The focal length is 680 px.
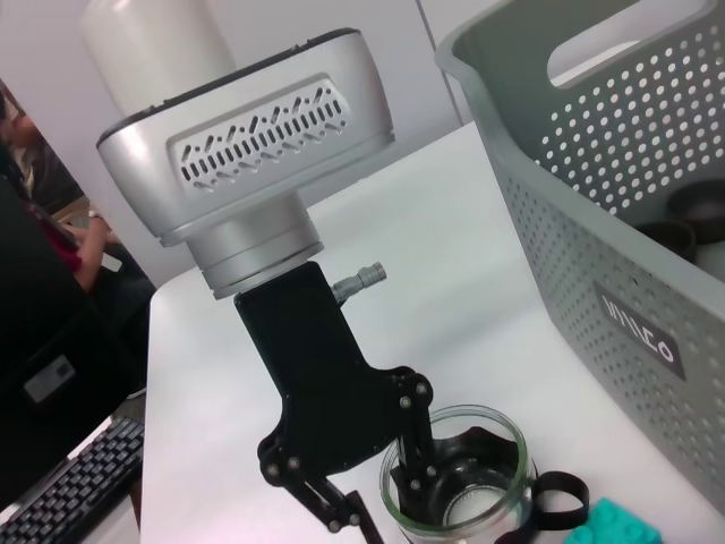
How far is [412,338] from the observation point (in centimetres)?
50.1

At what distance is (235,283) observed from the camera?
280 mm

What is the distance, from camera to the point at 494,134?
1.078 ft

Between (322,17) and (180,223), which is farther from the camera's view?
(322,17)

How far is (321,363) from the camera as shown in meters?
0.292

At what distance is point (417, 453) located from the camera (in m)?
0.332

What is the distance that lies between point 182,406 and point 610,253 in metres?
0.396

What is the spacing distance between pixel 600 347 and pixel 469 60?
0.558 feet

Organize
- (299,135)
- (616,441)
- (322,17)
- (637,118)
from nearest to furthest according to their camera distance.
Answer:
(299,135) < (616,441) < (637,118) < (322,17)

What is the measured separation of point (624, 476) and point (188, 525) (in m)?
0.273

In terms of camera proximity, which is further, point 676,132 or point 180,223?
point 676,132

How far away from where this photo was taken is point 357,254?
2.074 feet

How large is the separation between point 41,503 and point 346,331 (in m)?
0.732

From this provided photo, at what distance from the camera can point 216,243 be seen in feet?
0.899

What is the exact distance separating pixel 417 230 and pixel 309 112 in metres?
0.370

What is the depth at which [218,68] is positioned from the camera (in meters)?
0.270

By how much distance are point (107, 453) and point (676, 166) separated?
2.432 feet

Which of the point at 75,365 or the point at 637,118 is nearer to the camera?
the point at 637,118

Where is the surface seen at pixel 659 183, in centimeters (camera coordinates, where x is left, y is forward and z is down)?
(-19.7, 47.1, -6.4)

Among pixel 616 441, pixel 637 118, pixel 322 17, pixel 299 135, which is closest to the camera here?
pixel 299 135

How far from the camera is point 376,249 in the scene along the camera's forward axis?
0.623 m

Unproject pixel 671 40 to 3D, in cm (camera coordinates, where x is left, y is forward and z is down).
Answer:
(-18.5, 42.6, -14.5)

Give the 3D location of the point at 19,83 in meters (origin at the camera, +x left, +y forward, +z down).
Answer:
(0.338, 0.669, -0.187)
